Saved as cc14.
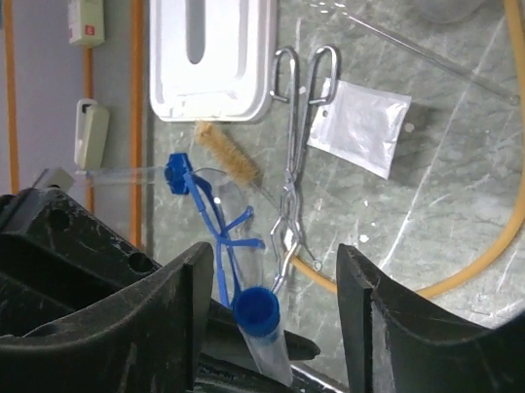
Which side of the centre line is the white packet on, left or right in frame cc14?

right

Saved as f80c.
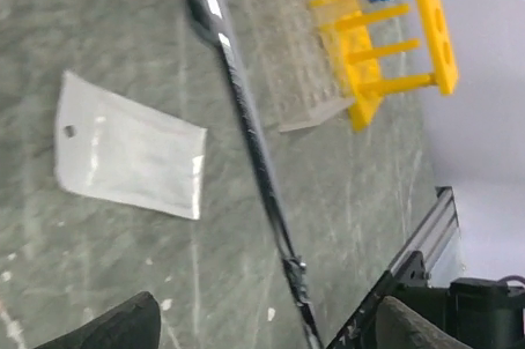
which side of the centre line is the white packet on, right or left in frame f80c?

left

